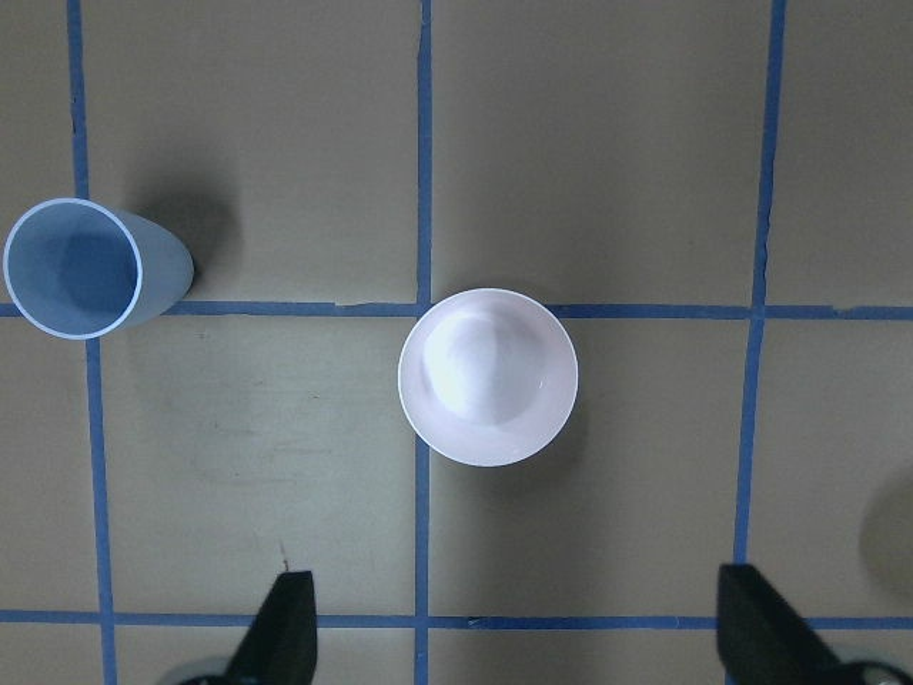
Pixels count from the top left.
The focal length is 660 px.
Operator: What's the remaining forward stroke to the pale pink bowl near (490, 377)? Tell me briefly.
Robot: Roughly 31.5 cm ahead of the tips.
